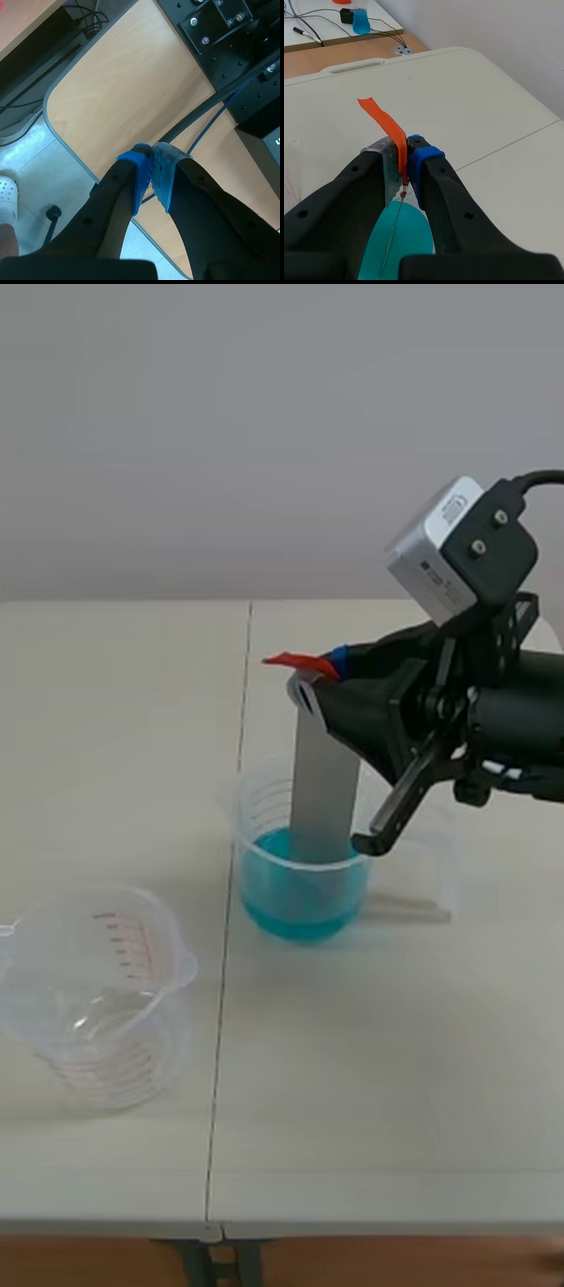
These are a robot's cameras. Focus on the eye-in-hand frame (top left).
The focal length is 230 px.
which is deeper the surface at (170, 220) or the surface at (242, 238) Answer: The surface at (170, 220)
which is deeper the surface at (38, 236) or the wooden desk at (135, 87) Answer: The surface at (38, 236)
which is deeper the surface at (48, 151) or the surface at (218, 73) Answer: The surface at (48, 151)
Let me know the depth of the surface at (55, 103). A rough figure will do. Answer: 35 cm
Need depth of the surface at (202, 86) from the camera. A rough figure will do. Answer: 36 cm
